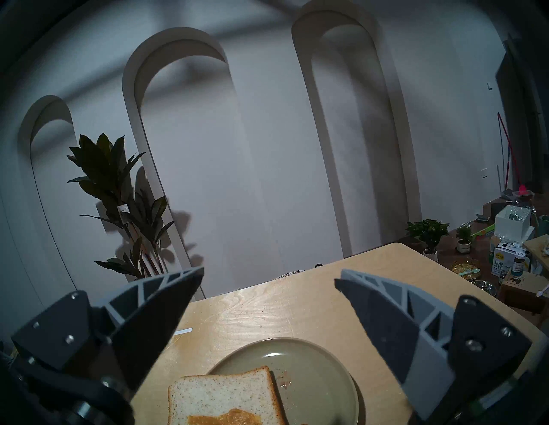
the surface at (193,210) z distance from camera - 173.1 centimetres
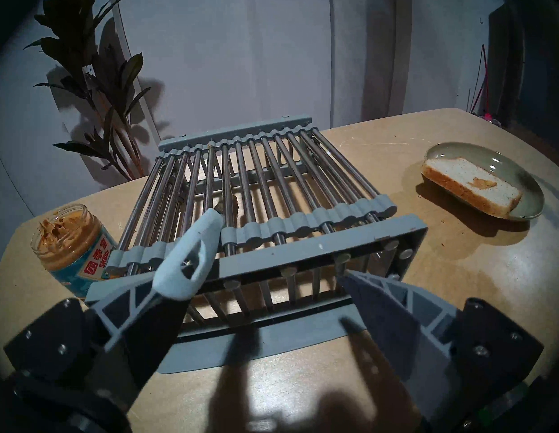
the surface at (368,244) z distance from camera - 13.3 centimetres
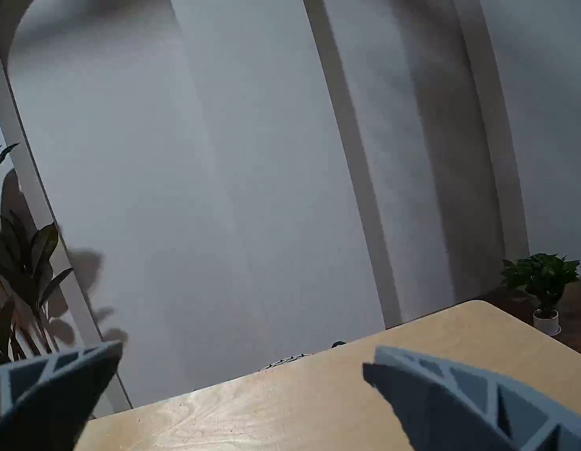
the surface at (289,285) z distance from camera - 166.2 centimetres
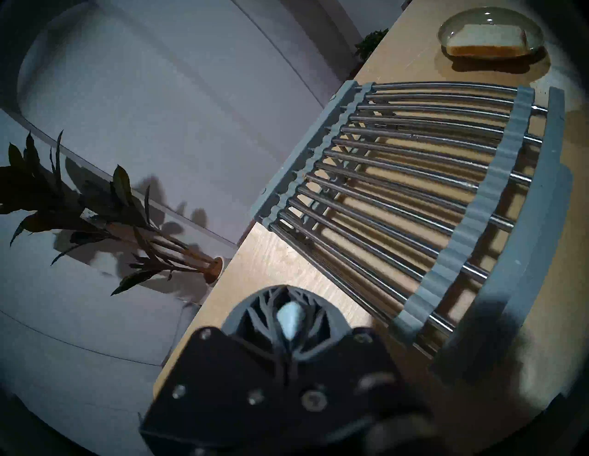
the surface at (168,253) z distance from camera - 133.3 centimetres
